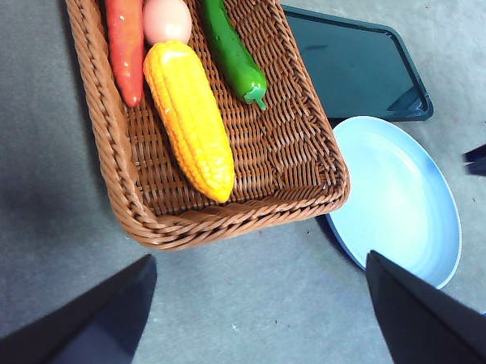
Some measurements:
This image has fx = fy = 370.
Prompt: how far is the brown wicker basket at <239, 221> off the gripper centerline, left or right?
Response: Left 1.6 centimetres.

Prompt: For alignment with the green pepper at <227, 49>, how should the TCP move sideways and vertically in the tool frame?
A) left 3.5 centimetres and down 5.9 centimetres B) right 3.5 centimetres and down 5.9 centimetres C) right 3.5 centimetres and up 5.9 centimetres D) left 3.5 centimetres and up 5.9 centimetres
Response: D)

Prompt: What side-to-side motion aligns the claw with the orange carrot at <125, 27>?
A) right 11.1 centimetres B) left 11.1 centimetres
Response: B)

Prompt: remaining gripper advance to the green pepper at <227, 49>?
A) 16.5 centimetres B) 27.1 centimetres
Response: B)

Prompt: distance from fingertips to the corn at <189, 117>?
A) 18.1 centimetres B) 37.1 centimetres
Response: A)

Prompt: Gripper-to-pinkish egg at <166, 18> alignment offset, please.
A) left 8.4 centimetres and down 8.5 centimetres B) right 8.4 centimetres and down 8.5 centimetres C) right 8.4 centimetres and up 8.5 centimetres D) left 8.4 centimetres and up 8.5 centimetres
Response: D)

